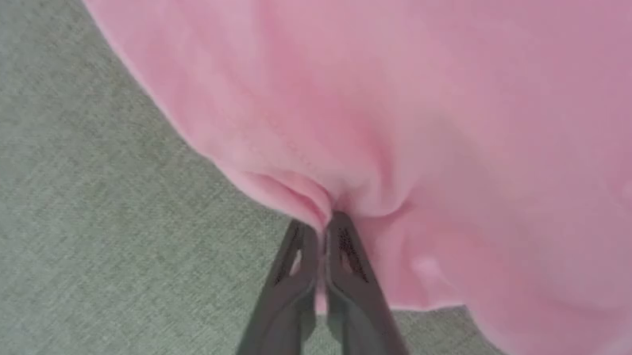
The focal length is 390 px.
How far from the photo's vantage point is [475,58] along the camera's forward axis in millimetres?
98

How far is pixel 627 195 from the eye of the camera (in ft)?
0.320

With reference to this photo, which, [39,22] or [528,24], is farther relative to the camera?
[39,22]

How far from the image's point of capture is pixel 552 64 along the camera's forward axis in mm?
96

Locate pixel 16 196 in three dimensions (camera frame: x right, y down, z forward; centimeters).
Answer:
(-10.0, 0.7, 13.2)

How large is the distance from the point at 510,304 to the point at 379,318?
5.5 centimetres

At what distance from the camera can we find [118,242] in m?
0.127

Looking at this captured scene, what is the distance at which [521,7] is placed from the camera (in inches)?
3.73

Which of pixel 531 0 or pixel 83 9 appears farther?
pixel 83 9

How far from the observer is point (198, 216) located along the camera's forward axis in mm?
122

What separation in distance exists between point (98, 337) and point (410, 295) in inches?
4.08

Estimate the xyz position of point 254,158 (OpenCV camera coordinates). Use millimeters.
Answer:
(-17, -5, 105)

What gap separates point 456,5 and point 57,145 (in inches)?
5.04

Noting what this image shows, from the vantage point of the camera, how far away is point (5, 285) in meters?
0.136

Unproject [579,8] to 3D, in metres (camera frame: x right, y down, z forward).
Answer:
(0.067, -0.043, 0.093)

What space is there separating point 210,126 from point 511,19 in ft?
0.275

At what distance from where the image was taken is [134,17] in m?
0.107

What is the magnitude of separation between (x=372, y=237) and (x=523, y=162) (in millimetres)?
44

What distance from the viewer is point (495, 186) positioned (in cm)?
10.0

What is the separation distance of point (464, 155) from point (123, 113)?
0.103 m
